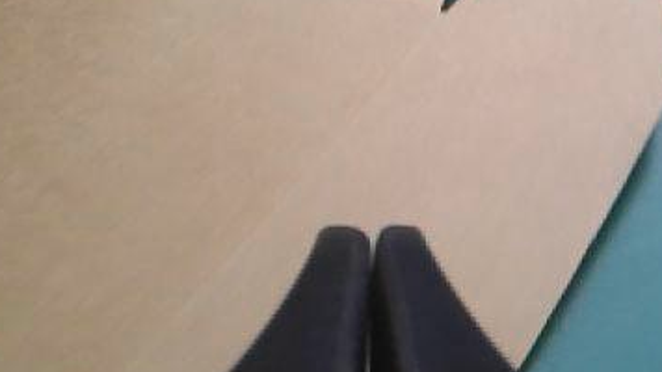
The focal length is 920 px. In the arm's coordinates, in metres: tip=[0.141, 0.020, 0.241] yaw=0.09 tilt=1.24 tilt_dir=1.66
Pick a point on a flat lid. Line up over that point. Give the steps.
Flat lid: pixel (138, 131)
Spot straight below the gripper: below the image
Offset right in the image ≈ -0.088 m
Offset up in the image ≈ 0.183 m
Image right, in the arm's axes = (cos(yaw), sin(yaw)) = (cos(0.09), sin(0.09)) = (0.996, 0.090)
Image up, in the arm's axes = (-sin(yaw), cos(yaw)) = (-0.090, 0.996)
Move = offset right * image right + offset up * image up = -0.088 * (0.996, 0.090) + 0.183 * (-0.090, 0.996) = (-0.104, 0.174) m
Target = tip + move = (0.141, 0.020) + (-0.104, 0.174) = (0.037, 0.194) m
Distance to move = sqrt((-0.104)^2 + 0.174^2) = 0.203 m
Lined up before moving (within 0.02 m)? 0.203 >= 0.02, so no
